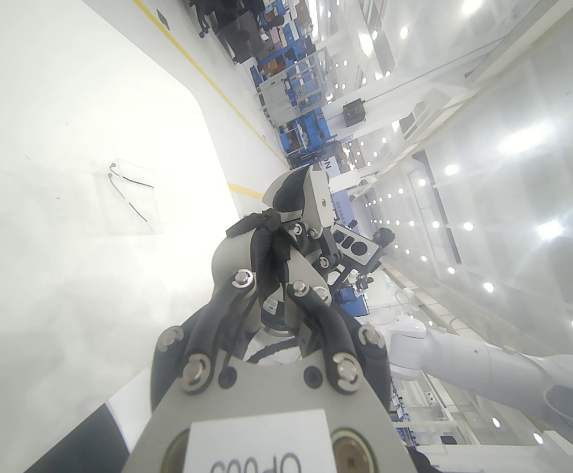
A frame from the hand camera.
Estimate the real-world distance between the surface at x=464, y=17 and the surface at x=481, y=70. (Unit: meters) 1.377 meters
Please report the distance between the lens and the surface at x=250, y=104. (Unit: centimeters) 397.4 centimeters
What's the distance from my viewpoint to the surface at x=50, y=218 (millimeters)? 222 millimeters
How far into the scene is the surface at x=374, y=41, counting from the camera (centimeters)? 674.0 centimeters
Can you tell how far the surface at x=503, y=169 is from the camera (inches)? 230.1 inches
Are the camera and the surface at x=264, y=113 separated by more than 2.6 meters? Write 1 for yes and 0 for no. 1
